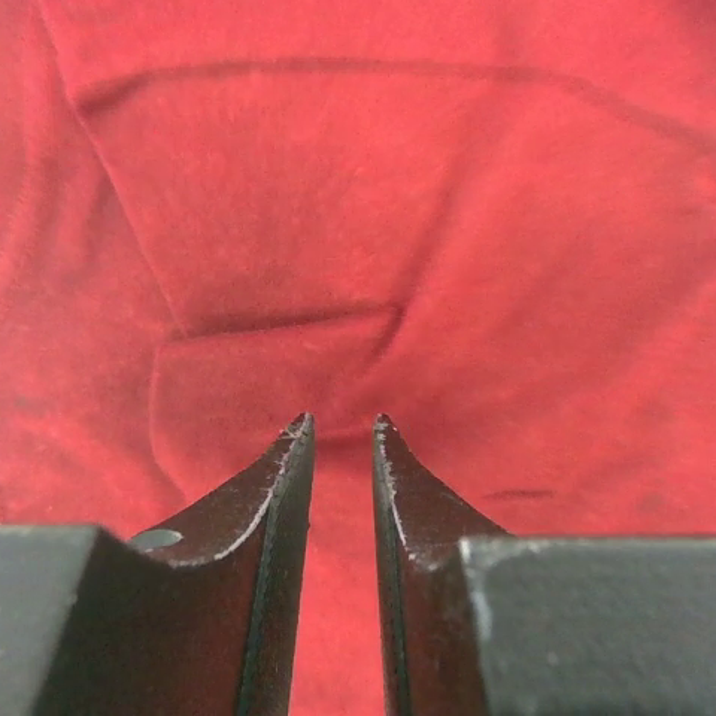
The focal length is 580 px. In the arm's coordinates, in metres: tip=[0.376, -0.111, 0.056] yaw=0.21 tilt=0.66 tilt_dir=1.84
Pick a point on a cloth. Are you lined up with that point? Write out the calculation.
Cloth: pixel (530, 230)
Going straight down, the gripper lands at: (348, 413)
Offset right in the picture ≈ 0.054 m
Offset up in the picture ≈ 0.059 m
Picture right, in the arm's axes = (cos(yaw), sin(yaw)) = (cos(0.21), sin(0.21)) = (0.978, 0.208)
Picture up, in the arm's axes = (-sin(yaw), cos(yaw)) = (-0.208, 0.978)
Move = offset right * picture right + offset up * picture up = 0.054 * (0.978, 0.208) + 0.059 * (-0.208, 0.978) = (0.041, 0.069) m
New position = tip + move = (0.376, -0.111) + (0.041, 0.069) = (0.417, -0.042) m
Length of the move = sqrt(0.041^2 + 0.069^2) = 0.080 m
Lined up (within 0.02 m)? 0.080 >= 0.02, so no
